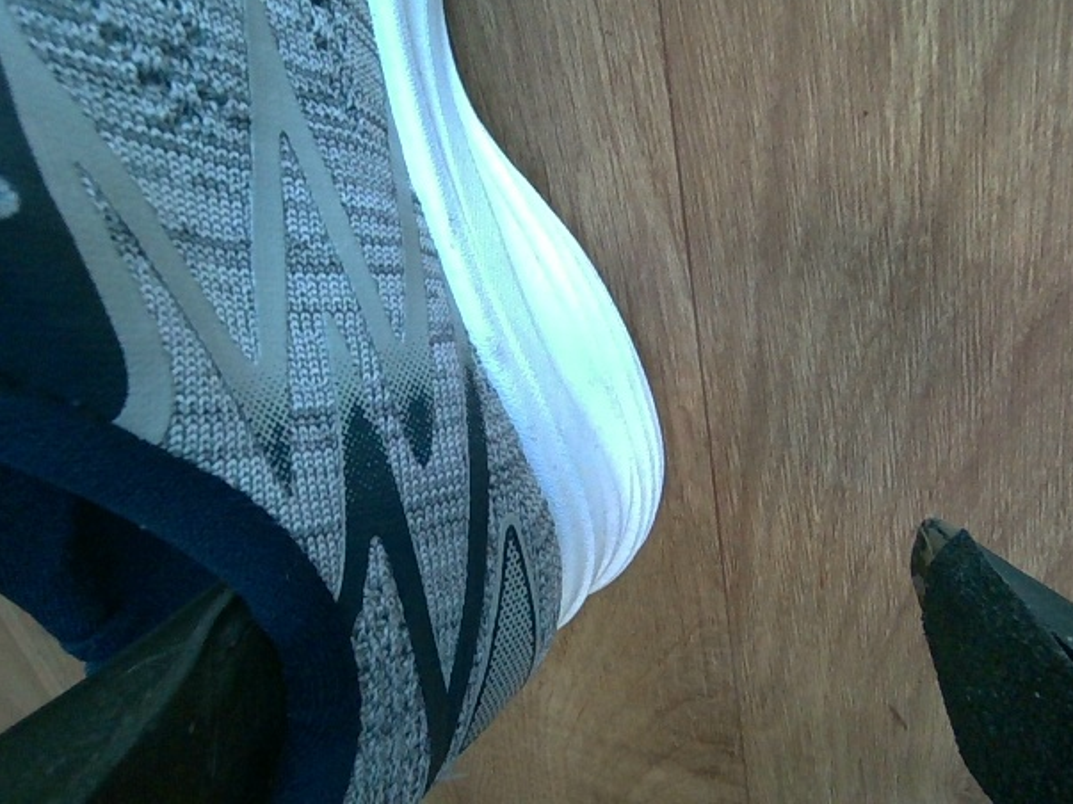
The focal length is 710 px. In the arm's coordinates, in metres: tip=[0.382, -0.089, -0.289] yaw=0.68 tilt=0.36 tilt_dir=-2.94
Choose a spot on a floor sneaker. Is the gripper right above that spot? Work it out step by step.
Floor sneaker: pixel (255, 306)
Spot straight below the gripper: (681, 390)
Offset right in the picture ≈ -0.041 m
Offset up in the picture ≈ 0.034 m
Picture right, in the arm's axes = (cos(yaw), sin(yaw)) = (cos(0.68), sin(0.68)) = (0.778, 0.629)
Picture up, in the arm's axes = (-sin(yaw), cos(yaw)) = (-0.629, 0.778)
Move = offset right * picture right + offset up * picture up = -0.041 * (0.778, 0.629) + 0.034 * (-0.629, 0.778) = (-0.053, 0.001) m
Goal = tip + move = (0.382, -0.089) + (-0.053, 0.001) = (0.329, -0.088) m
Distance to move = sqrt((-0.053)^2 + 0.001^2) = 0.053 m
Lined up (within 0.02 m)? 0.053 >= 0.02, so no
